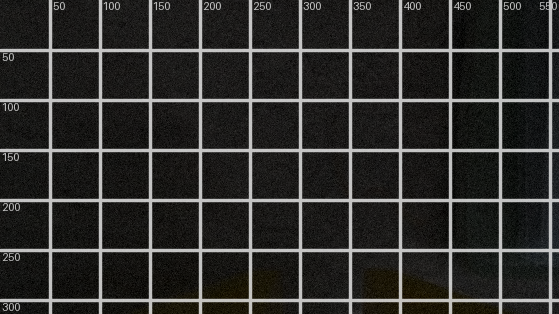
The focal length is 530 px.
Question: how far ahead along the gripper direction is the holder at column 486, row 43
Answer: 48 millimetres

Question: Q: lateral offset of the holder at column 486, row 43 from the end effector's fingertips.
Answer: right: 38 millimetres

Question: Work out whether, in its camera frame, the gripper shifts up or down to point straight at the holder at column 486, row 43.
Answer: up

